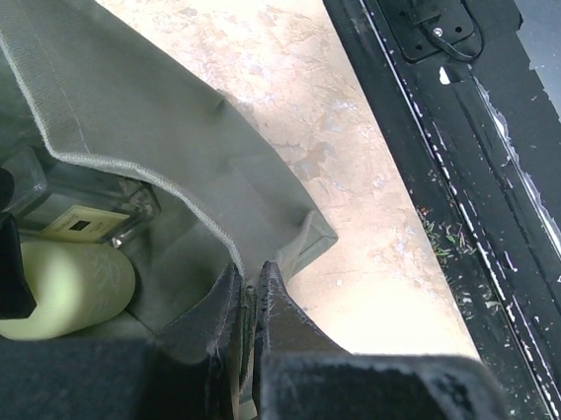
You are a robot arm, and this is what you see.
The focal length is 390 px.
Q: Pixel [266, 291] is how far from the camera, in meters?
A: About 0.113 meters.
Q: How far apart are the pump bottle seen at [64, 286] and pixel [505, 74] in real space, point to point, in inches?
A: That's roughly 16.8 inches.
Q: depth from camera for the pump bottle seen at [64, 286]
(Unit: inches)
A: It's roughly 10.7 inches from the lens.
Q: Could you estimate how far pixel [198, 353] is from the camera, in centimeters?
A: Around 6.7 centimeters.
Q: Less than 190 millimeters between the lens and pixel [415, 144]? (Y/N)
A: N
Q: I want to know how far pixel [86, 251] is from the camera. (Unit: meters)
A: The camera is 0.317 meters from pixel [86, 251].
